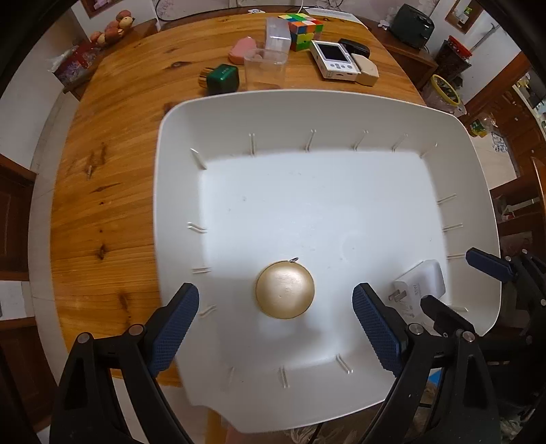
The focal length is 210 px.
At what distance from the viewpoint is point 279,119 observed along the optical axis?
0.160 meters

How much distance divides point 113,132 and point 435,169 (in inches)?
17.28

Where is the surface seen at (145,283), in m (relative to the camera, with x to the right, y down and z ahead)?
(-0.131, 0.056, 0.179)

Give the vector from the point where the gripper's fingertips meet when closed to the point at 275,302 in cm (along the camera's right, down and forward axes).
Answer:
(0.2, 2.8, 4.0)

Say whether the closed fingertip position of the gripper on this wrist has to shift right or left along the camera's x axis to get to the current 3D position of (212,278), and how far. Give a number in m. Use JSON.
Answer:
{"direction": "left", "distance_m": 0.056}

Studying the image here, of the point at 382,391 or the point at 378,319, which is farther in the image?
the point at 382,391

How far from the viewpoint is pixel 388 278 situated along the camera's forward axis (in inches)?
7.59

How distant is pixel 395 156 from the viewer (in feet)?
0.712

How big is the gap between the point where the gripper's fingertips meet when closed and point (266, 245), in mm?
64

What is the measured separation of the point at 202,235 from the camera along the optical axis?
18.7 centimetres

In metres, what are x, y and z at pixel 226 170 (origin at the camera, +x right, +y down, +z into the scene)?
(-0.047, -0.057, 0.201)

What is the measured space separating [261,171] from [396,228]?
157mm

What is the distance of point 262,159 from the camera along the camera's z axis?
0.205 meters

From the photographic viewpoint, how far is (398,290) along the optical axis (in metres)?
0.183

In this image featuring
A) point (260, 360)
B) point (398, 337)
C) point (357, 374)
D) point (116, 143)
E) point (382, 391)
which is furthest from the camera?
point (116, 143)

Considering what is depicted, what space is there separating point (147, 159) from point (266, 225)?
0.158 m

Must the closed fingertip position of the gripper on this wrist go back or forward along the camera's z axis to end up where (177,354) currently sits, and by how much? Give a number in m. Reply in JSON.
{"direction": "back", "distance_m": 0.033}

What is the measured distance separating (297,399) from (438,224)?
0.826 feet

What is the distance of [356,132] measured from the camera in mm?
184

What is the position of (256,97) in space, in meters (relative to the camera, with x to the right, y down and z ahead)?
(-0.012, -0.096, 0.132)

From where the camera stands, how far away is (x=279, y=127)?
0.556 feet

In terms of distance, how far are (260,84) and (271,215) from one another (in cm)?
16.2

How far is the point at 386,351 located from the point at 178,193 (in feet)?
0.524

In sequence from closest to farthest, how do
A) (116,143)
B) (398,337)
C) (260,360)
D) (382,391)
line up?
(398,337), (382,391), (260,360), (116,143)

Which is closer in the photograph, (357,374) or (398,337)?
(398,337)

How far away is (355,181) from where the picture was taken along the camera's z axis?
20.7 centimetres

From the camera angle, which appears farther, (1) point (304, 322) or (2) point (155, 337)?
(1) point (304, 322)
